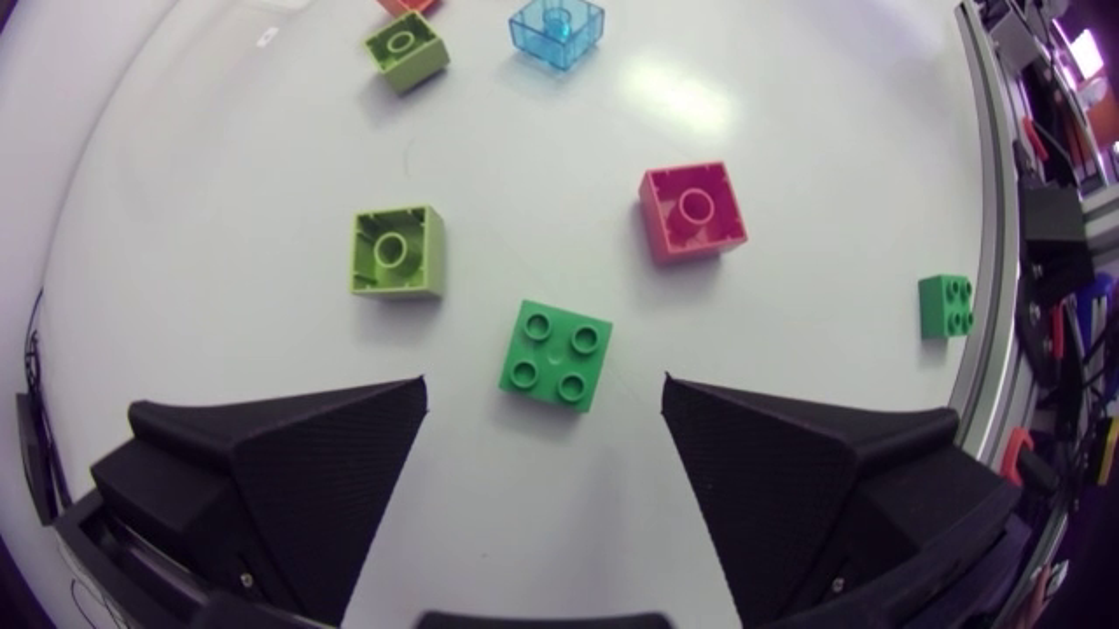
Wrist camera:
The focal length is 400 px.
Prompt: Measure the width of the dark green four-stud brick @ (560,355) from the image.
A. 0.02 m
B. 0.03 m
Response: B

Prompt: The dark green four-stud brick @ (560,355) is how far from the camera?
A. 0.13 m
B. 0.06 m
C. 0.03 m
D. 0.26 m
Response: A

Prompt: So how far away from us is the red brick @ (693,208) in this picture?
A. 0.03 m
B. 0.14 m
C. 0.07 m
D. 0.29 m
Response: B

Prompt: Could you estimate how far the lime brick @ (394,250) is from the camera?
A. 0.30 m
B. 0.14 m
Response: B

